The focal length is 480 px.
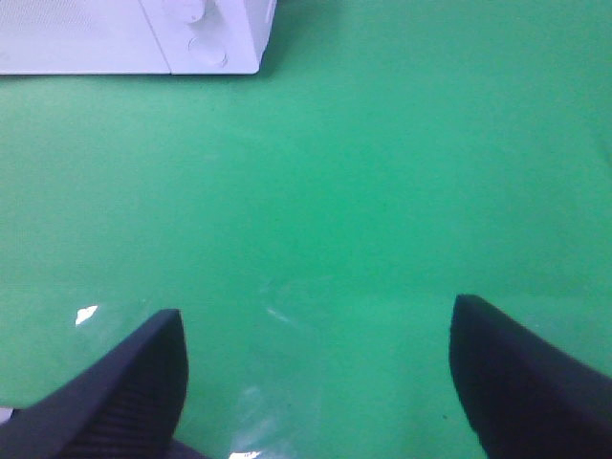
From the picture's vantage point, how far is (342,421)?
0.333 metres

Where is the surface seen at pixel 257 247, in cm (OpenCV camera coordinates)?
(-4.1, 3.0, 40.3)

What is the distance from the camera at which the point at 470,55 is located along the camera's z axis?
50.1 centimetres

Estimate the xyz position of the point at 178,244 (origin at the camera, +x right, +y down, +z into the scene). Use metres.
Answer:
(-0.109, 0.028, 0.408)

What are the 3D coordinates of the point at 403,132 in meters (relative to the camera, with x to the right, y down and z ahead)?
(0.092, -0.076, 0.457)

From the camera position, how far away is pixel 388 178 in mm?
432

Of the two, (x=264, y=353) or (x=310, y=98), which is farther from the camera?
(x=310, y=98)

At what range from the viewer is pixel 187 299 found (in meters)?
0.383

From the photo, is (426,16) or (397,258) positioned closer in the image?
(397,258)

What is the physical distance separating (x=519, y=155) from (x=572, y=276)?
12.0cm

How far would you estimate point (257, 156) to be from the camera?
450 millimetres

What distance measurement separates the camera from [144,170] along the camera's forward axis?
0.447 meters

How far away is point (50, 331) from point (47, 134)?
203mm

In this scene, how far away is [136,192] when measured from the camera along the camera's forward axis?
1.430 ft

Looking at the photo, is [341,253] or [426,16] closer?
[341,253]

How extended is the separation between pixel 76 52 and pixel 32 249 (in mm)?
196

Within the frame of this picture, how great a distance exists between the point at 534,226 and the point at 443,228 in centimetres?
7.4

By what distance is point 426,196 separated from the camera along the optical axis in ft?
1.377

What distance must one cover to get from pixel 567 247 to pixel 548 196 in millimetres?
49

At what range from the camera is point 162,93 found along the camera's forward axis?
49.4cm

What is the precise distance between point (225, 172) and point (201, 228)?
60 millimetres
